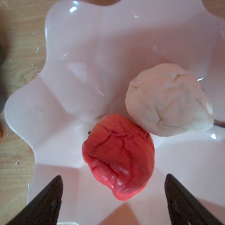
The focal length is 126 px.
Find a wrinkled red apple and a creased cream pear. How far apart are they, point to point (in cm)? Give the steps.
Wrinkled red apple: pixel (118, 155), depth ≈ 10.9 cm
Creased cream pear: pixel (168, 101), depth ≈ 10.1 cm
Difference in the image plane ≈ 5.9 cm
Depth difference = 10.9 − 10.1 = 0.8 cm
Straight-line distance = √(difference in the image plane² + depth difference²) = √(5.9² + 0.8²) = 6.0 cm
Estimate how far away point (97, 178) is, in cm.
11.3
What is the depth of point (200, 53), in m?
0.129
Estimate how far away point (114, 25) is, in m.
0.127
